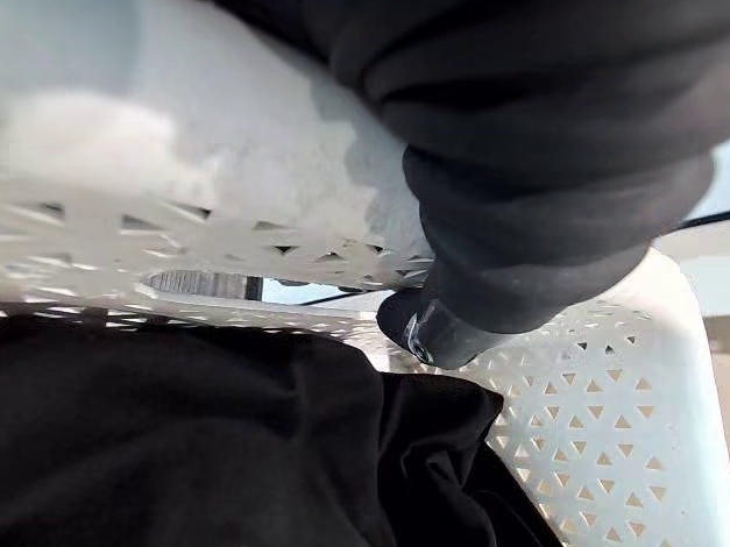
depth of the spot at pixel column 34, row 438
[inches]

2.8 inches

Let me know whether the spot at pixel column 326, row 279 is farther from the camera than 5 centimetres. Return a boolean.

true

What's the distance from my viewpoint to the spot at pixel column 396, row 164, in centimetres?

6.4 centimetres

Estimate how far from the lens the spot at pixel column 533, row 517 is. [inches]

6.5 inches

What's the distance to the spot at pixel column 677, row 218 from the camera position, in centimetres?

5.4 centimetres

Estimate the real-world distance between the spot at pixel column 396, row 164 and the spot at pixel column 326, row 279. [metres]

0.036 metres

